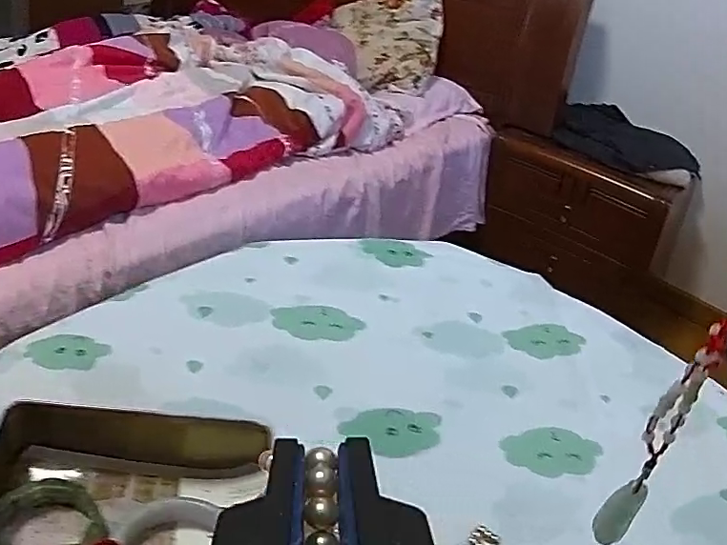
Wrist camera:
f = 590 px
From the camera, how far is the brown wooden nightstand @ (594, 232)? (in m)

About 1.421 metres.

